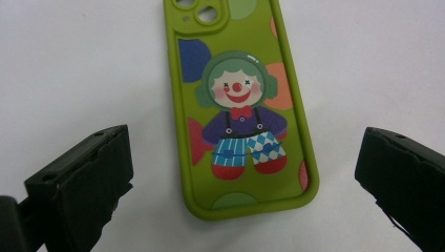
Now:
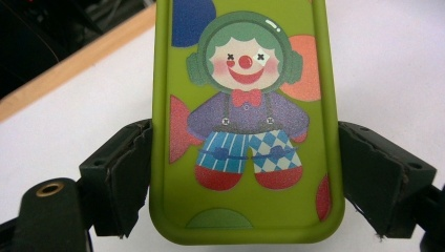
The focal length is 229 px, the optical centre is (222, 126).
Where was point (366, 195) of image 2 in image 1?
on the gripper
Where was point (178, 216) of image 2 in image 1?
moved
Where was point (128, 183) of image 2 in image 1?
on the gripper
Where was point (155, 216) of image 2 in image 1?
on the gripper
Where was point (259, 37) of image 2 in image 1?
moved
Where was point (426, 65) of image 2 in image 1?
[433, 24]
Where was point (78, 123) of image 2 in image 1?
out of view
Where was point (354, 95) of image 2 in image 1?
[354, 48]
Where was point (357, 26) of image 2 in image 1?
out of view
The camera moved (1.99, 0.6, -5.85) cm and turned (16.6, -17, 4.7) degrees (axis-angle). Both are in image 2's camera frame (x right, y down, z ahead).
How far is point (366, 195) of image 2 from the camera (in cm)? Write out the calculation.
Match in image 1: it moves with the camera, so can't triangulate
Estimated depth ≈ 7.2 cm
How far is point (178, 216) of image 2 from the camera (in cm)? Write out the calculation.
Match in image 1: it moved, so can't triangulate
Estimated depth ≈ 8.0 cm
